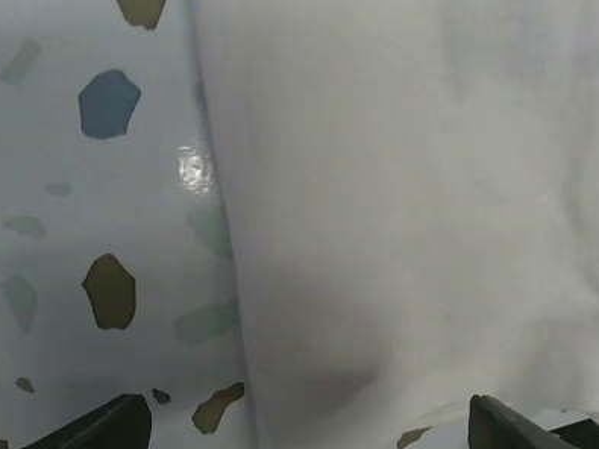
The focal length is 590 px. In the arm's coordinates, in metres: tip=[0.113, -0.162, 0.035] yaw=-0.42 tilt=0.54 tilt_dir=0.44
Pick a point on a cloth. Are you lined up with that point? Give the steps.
Cloth: pixel (516, 167)
Spot straight below the gripper: (272, 350)
Gap right in the picture: about 0.079 m
Gap up in the picture: about 0.048 m
Picture right, in the arm's axes = (cos(yaw), sin(yaw)) = (cos(-0.42), sin(-0.42)) = (0.913, -0.408)
Picture up, in the arm's axes = (-sin(yaw), cos(yaw)) = (0.408, 0.913)
Move = gap right * picture right + gap up * picture up = 0.079 * (0.913, -0.408) + 0.048 * (0.408, 0.913) = (0.092, 0.012) m
Goal = tip + move = (0.113, -0.162) + (0.092, 0.012) = (0.205, -0.150) m
Distance to move = sqrt(0.092^2 + 0.012^2) = 0.093 m
Lined up (within 0.02 m)? 0.093 >= 0.02, so no
